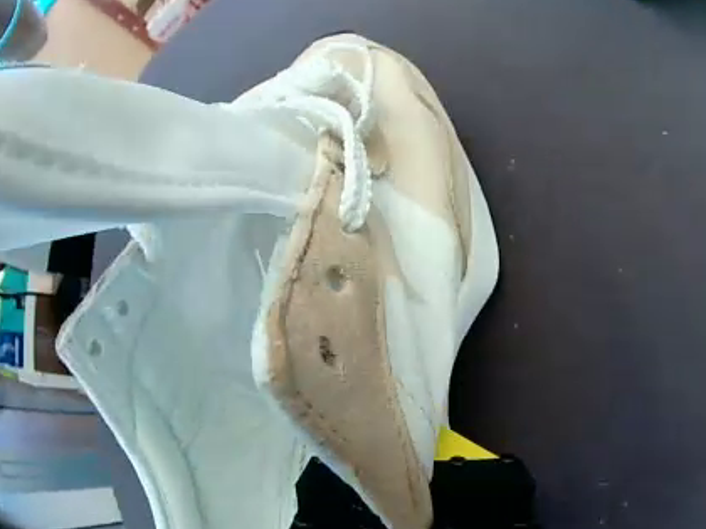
1. Compare the spot at column 365, row 32 with the spot at column 651, row 440: which one is closer to the camera?
the spot at column 651, row 440
2. Where along the depth axis is the spot at column 703, row 398, counting from the camera, in meters? No need to be exact.
0.08 metres
3. Which is more close to camera, the spot at column 560, row 19 or the spot at column 649, row 165?
the spot at column 649, row 165
4. Kindly provide the distance between the spot at column 649, row 165 and the spot at column 560, row 19. (in meters) No need to be exact.
0.12 metres
5. Guess how far the spot at column 562, row 435 is from the lens. (in meters) No need to be exact.
0.11 metres
6. How far into the scene is the spot at column 484, row 116, counting from the camera, in meters? No need to be exact.
0.17 metres
